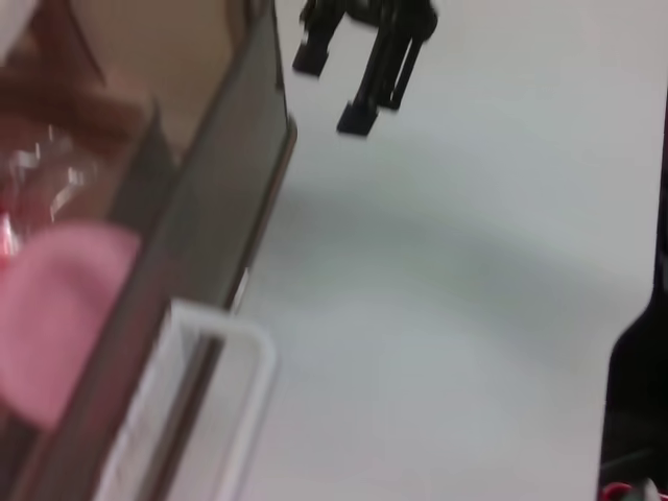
Along the viewing direction, how far away is the spot at pixel (364, 312)?
1) 141 mm 2) 279 mm 3) 1092 mm 4) 552 mm
4)
Out of the spot at pixel (311, 454) and the spot at pixel (514, 187), which one is the farther away?
1) the spot at pixel (311, 454) 2) the spot at pixel (514, 187)
2)
Depth to the spot at pixel (303, 188), please.
1) 602 mm 2) 853 mm 3) 424 mm 4) 1210 mm
1)
Distance of the spot at pixel (611, 296) from the lens?
1) 142 mm 2) 556 mm 3) 224 mm 4) 353 mm
2)
How far off is the spot at pixel (463, 456) from whoever took this picture?
1) 340 mm 2) 508 mm
2)
Tell me the distance from the viewpoint to the spot at pixel (451, 270).
1) 279 mm 2) 563 mm
2)
What distance is there between the spot at pixel (514, 187) and the spot at pixel (463, 456)?
1) 245 mm 2) 75 mm 3) 165 mm 4) 111 mm
1)
How far would I have to move to get from the spot at pixel (611, 296) to the spot at pixel (451, 270) in a straight line?
1) 209 mm 2) 137 mm
2)
